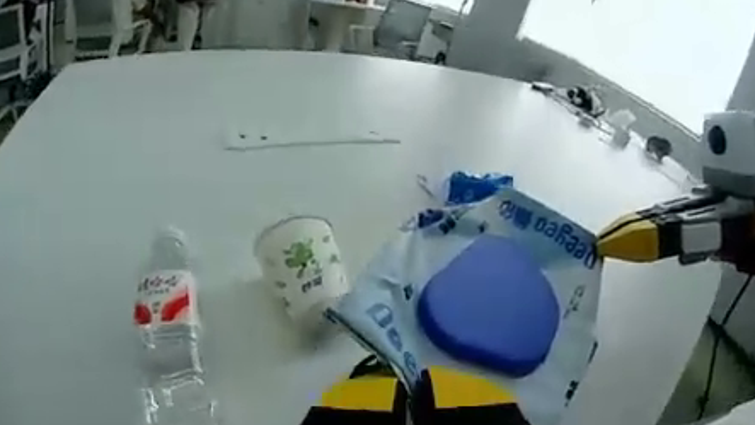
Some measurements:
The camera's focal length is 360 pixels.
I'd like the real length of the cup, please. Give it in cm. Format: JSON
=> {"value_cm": 9.4}
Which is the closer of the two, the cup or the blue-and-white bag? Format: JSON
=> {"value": "blue-and-white bag"}
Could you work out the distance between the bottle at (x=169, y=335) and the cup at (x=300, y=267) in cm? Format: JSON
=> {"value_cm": 11.2}
